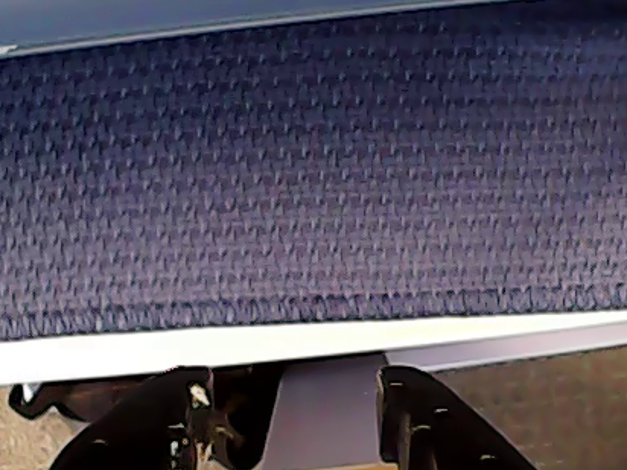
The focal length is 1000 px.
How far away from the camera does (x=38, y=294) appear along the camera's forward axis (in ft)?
1.23

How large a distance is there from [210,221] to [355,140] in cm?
6.1

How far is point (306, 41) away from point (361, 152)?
46 mm

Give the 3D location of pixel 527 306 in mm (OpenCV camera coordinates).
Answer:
(81, 27, 378)

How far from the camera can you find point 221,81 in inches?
14.37

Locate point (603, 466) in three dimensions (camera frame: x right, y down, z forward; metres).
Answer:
(0.293, 0.234, 1.002)

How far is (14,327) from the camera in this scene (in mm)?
375

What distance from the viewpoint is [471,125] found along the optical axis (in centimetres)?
36.7

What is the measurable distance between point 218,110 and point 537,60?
0.391 ft

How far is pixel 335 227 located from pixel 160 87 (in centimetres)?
8.3

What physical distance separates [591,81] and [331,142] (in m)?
0.10

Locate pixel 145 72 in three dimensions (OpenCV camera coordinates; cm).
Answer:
(-6.2, -6.0, 36.5)

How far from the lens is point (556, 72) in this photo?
0.37 metres

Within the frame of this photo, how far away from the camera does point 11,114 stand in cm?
36.6

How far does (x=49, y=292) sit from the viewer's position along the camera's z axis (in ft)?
1.23

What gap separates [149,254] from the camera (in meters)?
0.37

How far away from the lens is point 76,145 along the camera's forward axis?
36.7 cm

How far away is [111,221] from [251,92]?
71 millimetres
